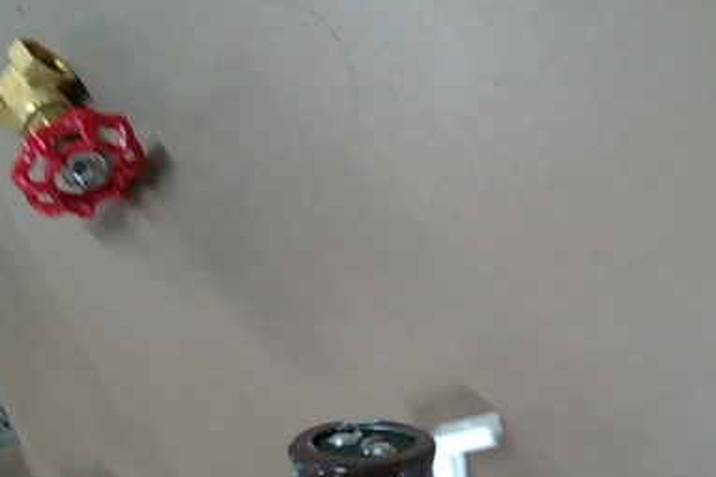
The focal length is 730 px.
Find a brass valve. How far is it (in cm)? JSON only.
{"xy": [36, 90], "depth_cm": 29.4}
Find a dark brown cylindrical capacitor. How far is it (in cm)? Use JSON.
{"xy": [359, 474], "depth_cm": 13.5}
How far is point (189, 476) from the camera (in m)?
0.325
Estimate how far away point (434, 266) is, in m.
0.292
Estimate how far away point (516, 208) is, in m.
0.283
